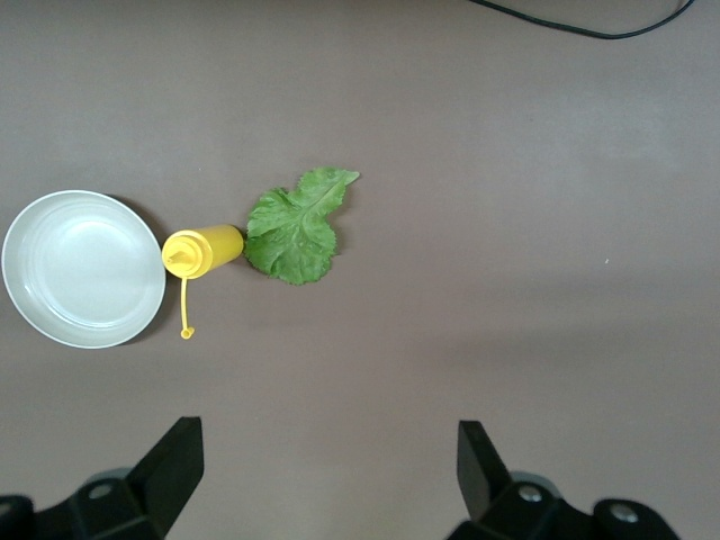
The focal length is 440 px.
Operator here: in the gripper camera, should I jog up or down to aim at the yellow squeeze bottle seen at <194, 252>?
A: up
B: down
A
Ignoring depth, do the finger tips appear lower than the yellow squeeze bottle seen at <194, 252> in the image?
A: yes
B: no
A
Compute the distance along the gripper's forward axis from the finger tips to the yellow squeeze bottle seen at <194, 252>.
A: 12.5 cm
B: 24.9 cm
B
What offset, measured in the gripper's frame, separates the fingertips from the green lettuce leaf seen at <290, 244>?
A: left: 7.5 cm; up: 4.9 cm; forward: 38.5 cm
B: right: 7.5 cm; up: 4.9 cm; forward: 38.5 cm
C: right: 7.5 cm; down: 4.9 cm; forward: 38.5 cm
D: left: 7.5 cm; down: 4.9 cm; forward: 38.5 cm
A
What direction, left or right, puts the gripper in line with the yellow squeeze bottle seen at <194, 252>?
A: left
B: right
A
